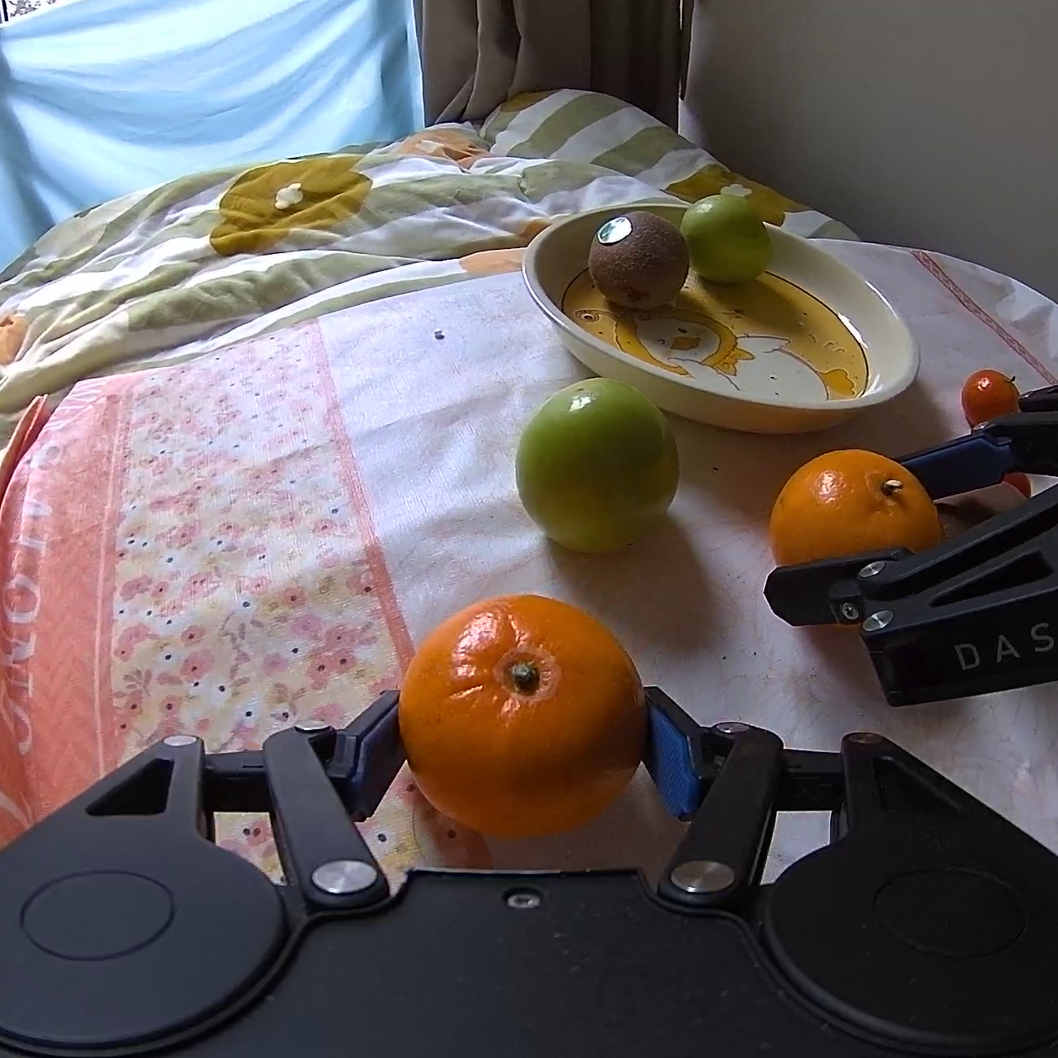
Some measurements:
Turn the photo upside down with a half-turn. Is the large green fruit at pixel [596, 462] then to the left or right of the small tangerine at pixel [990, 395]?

right

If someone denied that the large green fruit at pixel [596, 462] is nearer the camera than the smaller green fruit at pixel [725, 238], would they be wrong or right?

wrong

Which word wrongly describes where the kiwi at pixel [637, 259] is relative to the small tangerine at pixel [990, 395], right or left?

right

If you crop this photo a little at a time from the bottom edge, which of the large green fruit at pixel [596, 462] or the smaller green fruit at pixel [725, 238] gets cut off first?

the large green fruit

